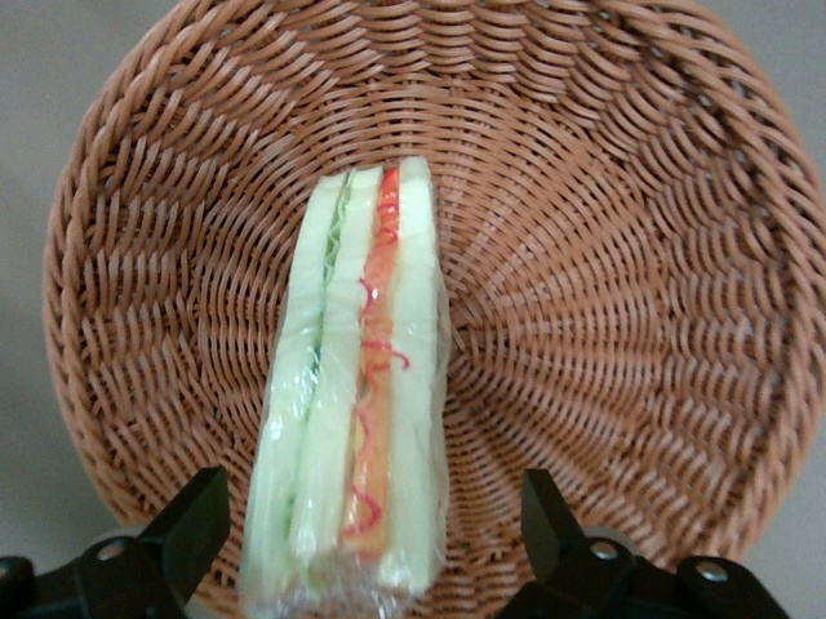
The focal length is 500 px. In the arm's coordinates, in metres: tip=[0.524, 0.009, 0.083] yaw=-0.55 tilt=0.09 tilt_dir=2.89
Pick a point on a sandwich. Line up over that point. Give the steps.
Sandwich: pixel (355, 413)
Going straight down, the gripper lands at: (379, 476)
Error right in the picture ≈ -0.003 m
Error up in the picture ≈ 0.030 m
Picture right, in the arm's axes = (cos(yaw), sin(yaw)) = (cos(-0.55), sin(-0.55)) = (0.853, -0.523)
Picture up, in the arm's axes = (-sin(yaw), cos(yaw)) = (0.523, 0.853)
Move = error right × picture right + error up × picture up = -0.003 × (0.853, -0.523) + 0.030 × (0.523, 0.853) = (0.013, 0.027) m
Goal = tip + move = (0.524, 0.009) + (0.013, 0.027) = (0.537, 0.036) m
Distance to move = √(0.013² + 0.027²) = 0.030 m
Lined up before the move (within 0.02 m)? 0.030 ≥ 0.02, so no
